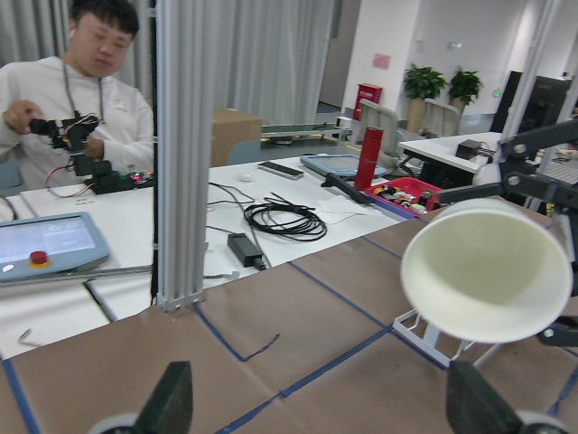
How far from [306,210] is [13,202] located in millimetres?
753

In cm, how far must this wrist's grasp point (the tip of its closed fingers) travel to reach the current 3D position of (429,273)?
19.3

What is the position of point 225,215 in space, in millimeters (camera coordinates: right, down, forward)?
(-179, -9, 1140)

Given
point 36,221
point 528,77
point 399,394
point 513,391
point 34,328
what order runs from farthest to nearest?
1. point 528,77
2. point 36,221
3. point 34,328
4. point 513,391
5. point 399,394

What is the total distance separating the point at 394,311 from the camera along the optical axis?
73.6cm

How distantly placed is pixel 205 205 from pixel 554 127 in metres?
0.422

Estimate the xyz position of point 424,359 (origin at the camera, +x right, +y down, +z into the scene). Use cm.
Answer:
(20.2, 21.4, 63.7)

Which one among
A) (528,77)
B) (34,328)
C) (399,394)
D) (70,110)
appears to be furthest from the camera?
(70,110)

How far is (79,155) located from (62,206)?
148 millimetres

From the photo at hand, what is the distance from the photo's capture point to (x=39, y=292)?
740 millimetres

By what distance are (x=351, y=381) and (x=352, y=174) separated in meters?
1.042

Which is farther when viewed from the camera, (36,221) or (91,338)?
(36,221)

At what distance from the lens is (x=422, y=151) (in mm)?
2216

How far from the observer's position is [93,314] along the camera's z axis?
0.713 m

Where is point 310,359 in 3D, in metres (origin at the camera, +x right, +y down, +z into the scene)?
(0.027, 0.201, 0.598)

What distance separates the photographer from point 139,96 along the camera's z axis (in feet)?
5.221

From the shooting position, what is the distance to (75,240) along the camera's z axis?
852 mm

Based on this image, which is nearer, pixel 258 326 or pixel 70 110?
pixel 258 326

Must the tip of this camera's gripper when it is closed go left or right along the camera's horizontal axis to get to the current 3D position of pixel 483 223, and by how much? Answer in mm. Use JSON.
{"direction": "right", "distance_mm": 128}

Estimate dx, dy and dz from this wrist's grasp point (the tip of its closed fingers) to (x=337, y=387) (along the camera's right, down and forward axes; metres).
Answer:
(0.049, 0.168, 0.399)

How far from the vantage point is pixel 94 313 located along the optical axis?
716mm

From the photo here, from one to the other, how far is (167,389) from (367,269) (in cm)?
75.5

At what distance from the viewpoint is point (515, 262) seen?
297 mm

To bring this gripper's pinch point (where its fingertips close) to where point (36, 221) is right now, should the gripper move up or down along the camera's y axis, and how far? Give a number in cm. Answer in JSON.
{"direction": "up", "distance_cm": 5.3}

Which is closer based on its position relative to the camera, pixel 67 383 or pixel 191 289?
pixel 67 383

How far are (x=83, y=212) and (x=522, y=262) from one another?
3.029 ft

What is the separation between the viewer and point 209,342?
0.594 m
